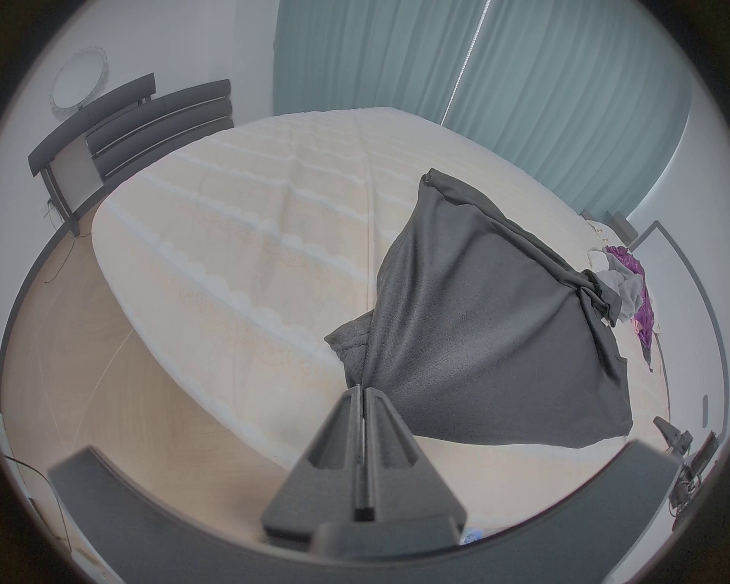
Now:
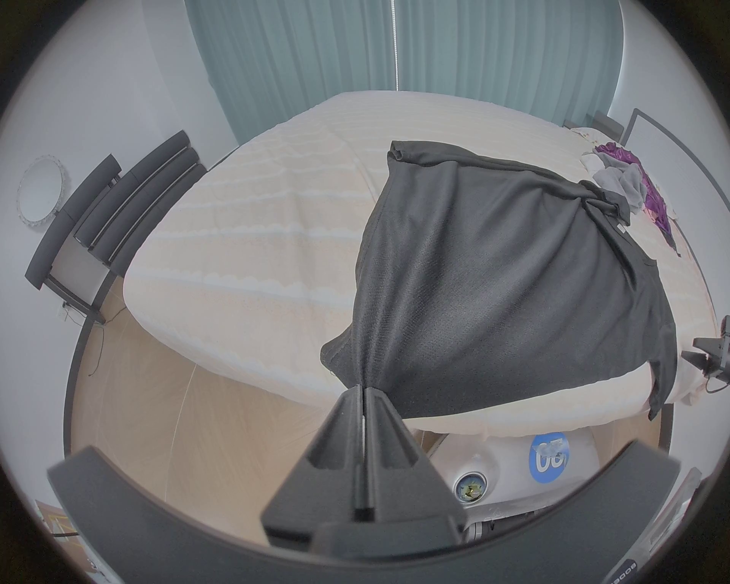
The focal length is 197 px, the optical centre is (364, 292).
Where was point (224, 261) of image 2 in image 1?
[185, 234]
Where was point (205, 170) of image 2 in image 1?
[231, 126]
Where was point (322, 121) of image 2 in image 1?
[356, 125]
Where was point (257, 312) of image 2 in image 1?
[192, 308]
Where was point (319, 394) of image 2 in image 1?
[227, 425]
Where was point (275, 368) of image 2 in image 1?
[190, 378]
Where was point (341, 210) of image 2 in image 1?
[328, 225]
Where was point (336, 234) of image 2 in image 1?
[310, 250]
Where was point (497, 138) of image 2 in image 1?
[516, 206]
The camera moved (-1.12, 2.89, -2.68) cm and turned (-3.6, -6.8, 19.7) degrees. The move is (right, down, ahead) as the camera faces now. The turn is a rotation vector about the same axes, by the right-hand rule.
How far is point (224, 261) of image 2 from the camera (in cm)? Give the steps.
In image 1: (185, 234)
Lens distortion: too large to triangulate
Estimated depth ~ 20.2 cm
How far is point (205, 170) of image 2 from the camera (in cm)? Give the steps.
In image 1: (231, 126)
Lens distortion: too large to triangulate
Estimated depth ~ 134.3 cm
